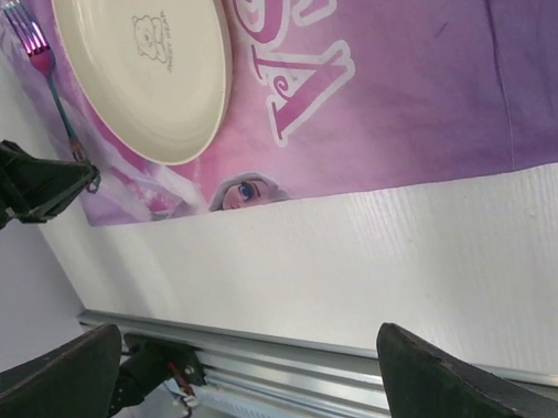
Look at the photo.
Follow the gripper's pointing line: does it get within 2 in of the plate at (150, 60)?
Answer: no
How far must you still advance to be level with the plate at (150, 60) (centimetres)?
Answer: about 29 cm
